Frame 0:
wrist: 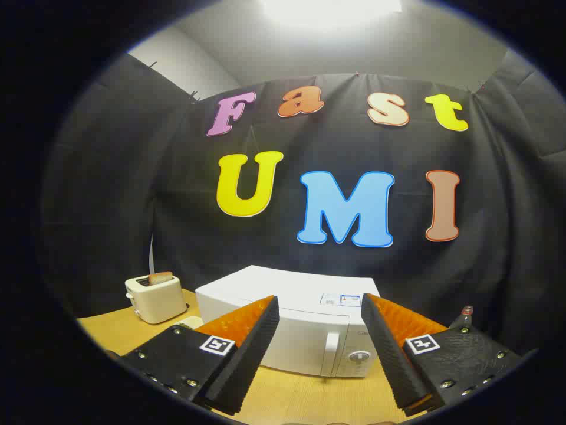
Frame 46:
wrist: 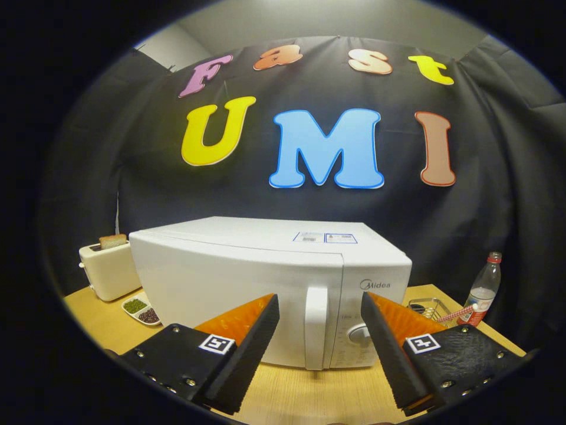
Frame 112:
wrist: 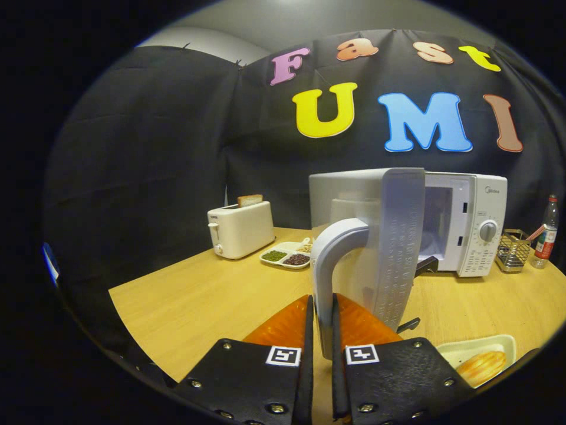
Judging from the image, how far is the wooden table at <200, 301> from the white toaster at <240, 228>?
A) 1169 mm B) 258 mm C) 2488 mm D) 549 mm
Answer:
B)
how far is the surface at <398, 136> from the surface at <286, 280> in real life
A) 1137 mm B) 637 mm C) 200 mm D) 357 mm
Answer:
B)
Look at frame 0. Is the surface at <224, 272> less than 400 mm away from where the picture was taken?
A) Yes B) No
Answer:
B)
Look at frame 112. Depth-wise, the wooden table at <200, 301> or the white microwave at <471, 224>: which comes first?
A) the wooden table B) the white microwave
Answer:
B)
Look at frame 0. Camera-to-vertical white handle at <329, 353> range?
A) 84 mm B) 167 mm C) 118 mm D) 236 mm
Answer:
D)
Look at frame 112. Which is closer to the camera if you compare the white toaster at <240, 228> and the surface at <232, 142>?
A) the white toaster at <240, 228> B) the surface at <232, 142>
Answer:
A)
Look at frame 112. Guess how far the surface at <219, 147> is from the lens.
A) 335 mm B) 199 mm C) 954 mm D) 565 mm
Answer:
C)
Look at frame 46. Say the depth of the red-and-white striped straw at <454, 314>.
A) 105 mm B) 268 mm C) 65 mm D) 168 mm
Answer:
D)
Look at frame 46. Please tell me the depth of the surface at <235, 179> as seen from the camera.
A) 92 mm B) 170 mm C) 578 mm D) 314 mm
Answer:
C)
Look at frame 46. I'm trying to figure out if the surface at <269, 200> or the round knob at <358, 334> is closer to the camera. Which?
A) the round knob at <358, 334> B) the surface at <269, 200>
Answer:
A)
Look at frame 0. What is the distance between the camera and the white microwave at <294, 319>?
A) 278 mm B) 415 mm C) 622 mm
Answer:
A)
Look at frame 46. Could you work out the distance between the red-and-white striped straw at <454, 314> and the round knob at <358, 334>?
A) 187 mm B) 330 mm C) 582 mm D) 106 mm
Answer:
A)
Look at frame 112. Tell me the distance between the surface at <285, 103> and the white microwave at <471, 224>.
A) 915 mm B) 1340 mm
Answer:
A)
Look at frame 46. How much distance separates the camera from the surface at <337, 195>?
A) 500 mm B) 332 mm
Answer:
A)
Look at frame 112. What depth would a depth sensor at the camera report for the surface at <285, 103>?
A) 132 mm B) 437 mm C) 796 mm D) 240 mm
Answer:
C)
